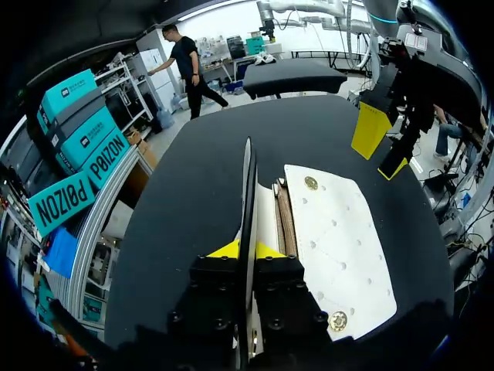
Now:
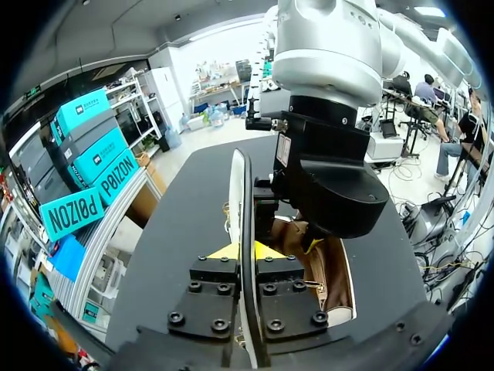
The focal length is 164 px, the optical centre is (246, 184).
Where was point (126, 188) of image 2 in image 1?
[117, 168]
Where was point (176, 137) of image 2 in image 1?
[168, 117]
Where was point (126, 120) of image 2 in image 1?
[116, 105]
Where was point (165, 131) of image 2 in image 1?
[157, 112]
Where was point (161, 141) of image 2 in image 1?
[153, 122]
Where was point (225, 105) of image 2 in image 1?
[217, 82]
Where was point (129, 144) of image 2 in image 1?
[119, 127]
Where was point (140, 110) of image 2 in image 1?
[129, 94]
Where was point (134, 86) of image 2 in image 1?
[123, 70]
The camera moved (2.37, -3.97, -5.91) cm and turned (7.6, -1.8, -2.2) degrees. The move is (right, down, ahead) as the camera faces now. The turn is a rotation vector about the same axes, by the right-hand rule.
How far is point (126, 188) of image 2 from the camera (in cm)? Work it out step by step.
Match in image 1: (117, 168)
Lens distortion: too large to triangulate
Depth ≈ 73.6 cm
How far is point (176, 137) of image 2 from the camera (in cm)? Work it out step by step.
Match in image 1: (168, 117)
Lens distortion: too large to triangulate
Depth ≈ 346.6 cm
